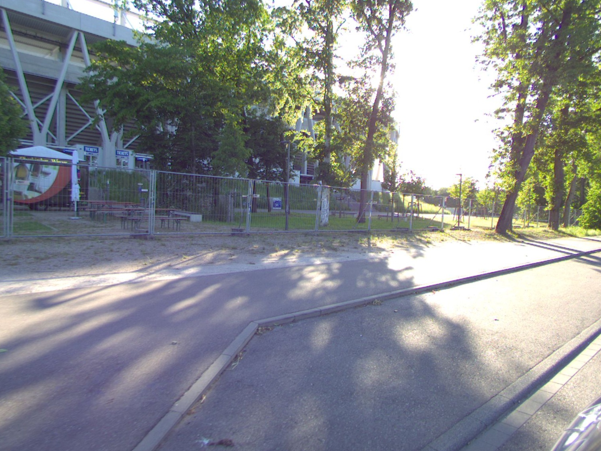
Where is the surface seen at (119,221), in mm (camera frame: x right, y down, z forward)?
(-7710, -148, 16350)

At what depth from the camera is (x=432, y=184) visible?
47.7m

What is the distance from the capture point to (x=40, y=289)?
5.33 meters

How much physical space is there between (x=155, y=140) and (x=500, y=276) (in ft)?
71.1

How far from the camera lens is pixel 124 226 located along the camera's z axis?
14.6 meters

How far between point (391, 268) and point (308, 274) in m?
2.31

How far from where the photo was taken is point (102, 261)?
7.44 meters

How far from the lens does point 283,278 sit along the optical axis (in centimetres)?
714

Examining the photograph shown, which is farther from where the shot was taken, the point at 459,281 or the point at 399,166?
the point at 399,166

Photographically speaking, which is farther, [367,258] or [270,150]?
[270,150]

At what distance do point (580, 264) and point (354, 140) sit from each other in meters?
16.4

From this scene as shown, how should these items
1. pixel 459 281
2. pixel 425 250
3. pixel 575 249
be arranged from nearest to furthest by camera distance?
pixel 459 281 < pixel 425 250 < pixel 575 249

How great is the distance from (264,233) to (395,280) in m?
7.75

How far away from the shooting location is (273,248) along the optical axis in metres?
10.6

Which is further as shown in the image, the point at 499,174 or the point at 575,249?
the point at 499,174

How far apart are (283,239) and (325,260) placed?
395cm

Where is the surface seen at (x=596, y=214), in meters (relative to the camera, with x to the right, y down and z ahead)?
(26.34, -0.93, 37.44)

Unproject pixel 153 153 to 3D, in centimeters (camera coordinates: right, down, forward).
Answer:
(-942, -441, 2464)

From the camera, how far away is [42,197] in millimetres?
21437

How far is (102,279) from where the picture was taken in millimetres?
6096

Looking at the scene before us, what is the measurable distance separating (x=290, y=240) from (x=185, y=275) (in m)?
6.43

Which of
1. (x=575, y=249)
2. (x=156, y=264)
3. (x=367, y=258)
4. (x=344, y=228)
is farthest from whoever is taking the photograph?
(x=344, y=228)

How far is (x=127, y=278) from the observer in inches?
250
